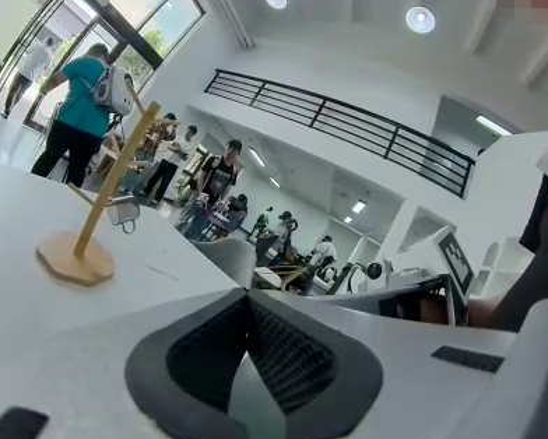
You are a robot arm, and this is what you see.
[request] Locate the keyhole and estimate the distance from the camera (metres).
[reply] This photo doesn't show any keyhole.
[request] Can you see the mug tree? True or false?
[reply] True.
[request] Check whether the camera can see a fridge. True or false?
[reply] False.
